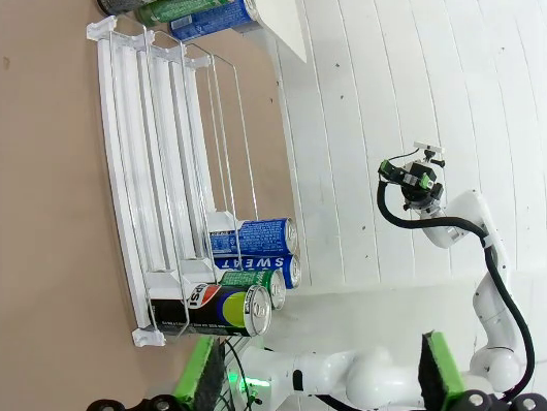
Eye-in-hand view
- Depth estimate for point (27, 157), please. Answer in a sentence.
- In camera coordinates, point (27, 157) has a depth of 28.5 cm.
- Does the camera see point (495, 320) from a shorter distance than point (520, 229)? (yes/no)
- yes
- Is point (454, 177) nearer to the camera than point (124, 25), or the other way round? Answer in a sentence.
- Between point (124, 25) and point (454, 177), the one closer to the camera is point (124, 25).
- Please report the distance between the lens and point (388, 34). Answer in a sentence.
- Point (388, 34) lies at roughly 177.4 cm from the camera.
- What's the camera depth reading for point (186, 67)? Answer in a sentence.
- The depth at point (186, 67) is 54.7 cm.
